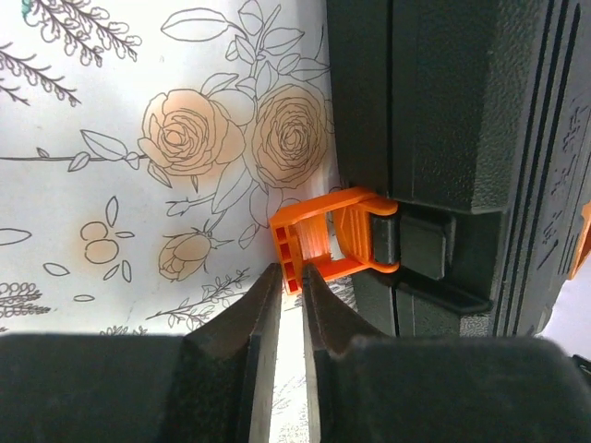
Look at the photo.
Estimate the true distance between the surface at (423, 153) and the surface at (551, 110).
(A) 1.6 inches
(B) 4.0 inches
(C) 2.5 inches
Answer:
A
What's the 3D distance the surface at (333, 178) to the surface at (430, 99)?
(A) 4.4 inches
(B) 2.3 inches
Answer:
B
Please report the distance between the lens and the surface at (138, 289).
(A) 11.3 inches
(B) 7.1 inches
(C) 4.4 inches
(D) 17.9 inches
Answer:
C
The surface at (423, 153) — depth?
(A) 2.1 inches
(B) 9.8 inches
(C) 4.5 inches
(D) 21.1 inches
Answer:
C
